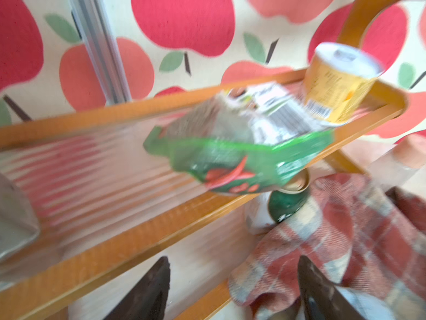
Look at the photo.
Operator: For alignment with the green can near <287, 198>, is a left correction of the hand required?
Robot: No
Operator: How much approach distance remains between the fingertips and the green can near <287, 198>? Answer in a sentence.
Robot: The green can near <287, 198> is 8.8 cm ahead.
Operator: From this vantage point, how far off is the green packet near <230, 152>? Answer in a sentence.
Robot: I'd say 8.8 cm.
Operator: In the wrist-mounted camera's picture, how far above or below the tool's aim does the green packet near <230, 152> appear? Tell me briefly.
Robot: 5.1 cm up.
